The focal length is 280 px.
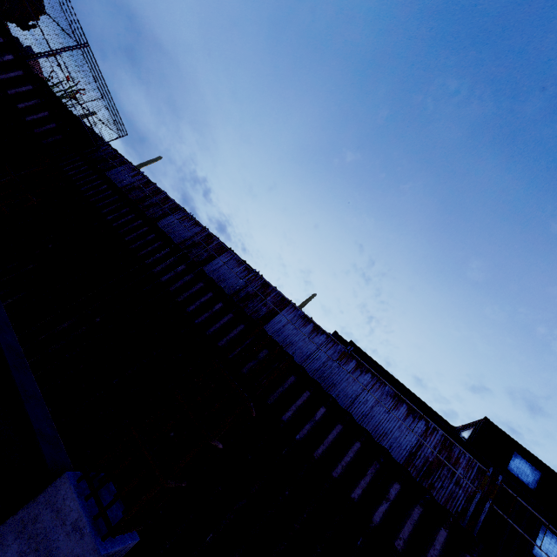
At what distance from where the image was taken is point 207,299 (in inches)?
331

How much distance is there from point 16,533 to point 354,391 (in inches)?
343

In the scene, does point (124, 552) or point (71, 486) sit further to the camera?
point (124, 552)

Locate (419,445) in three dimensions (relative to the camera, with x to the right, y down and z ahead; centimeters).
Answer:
(418, 496, 828)

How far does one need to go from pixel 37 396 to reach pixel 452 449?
10064mm

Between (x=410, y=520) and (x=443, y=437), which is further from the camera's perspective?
(x=443, y=437)

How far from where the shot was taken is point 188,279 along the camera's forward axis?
8.84 meters

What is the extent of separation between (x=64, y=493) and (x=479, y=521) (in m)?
7.41

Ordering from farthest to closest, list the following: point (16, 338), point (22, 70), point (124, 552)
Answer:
point (22, 70)
point (16, 338)
point (124, 552)

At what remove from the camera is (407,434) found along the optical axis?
332 inches

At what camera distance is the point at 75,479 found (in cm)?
206

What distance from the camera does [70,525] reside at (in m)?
1.86

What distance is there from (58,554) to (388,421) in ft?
28.9

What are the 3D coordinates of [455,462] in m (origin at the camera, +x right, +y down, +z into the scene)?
(5.10, 5.30, 8.02)

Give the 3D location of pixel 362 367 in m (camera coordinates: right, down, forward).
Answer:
(2.91, 3.09, 9.66)

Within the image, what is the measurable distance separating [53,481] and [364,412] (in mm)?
8451

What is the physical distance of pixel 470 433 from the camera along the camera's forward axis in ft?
36.8

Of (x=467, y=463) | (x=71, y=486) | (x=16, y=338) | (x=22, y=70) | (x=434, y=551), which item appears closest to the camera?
(x=71, y=486)

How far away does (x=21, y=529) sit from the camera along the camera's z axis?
6.07ft

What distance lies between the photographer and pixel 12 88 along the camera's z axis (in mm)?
11070

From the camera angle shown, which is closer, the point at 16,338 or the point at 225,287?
the point at 16,338

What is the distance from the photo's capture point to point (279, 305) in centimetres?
1112

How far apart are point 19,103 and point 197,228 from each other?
8.46 m
